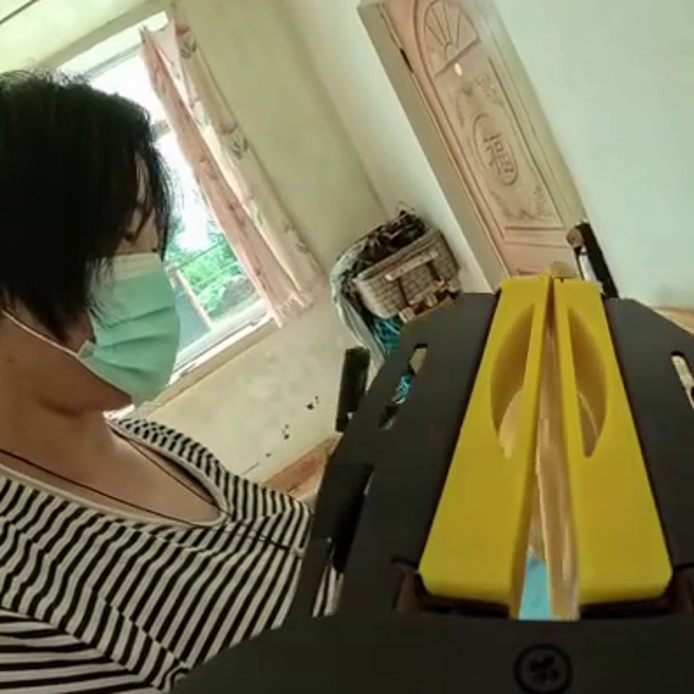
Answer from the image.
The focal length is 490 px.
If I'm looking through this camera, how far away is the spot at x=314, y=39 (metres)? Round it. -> 3.13 m.
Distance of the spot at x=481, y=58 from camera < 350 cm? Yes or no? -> Yes.
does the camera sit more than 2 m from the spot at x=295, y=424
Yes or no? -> Yes.
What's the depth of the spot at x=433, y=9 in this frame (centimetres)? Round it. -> 183 cm.
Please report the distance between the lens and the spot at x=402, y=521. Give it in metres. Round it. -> 0.07 m.
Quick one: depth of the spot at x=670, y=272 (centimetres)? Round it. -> 122 cm.
